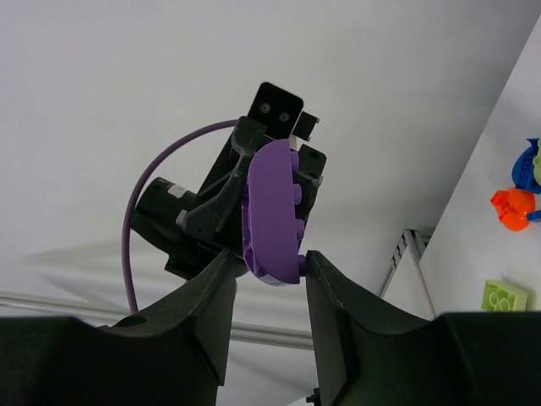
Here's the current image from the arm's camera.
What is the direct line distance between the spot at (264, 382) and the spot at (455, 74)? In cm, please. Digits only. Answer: 103.9
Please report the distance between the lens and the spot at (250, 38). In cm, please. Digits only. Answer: 46.1
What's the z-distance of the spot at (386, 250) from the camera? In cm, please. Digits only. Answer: 68.4
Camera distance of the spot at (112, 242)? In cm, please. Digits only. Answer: 75.1
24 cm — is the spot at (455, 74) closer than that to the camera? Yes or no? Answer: no
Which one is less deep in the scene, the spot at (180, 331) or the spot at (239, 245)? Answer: spot at (180, 331)
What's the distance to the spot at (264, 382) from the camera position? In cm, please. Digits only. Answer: 109.7
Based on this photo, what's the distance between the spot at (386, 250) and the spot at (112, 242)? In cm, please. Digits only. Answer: 60.4
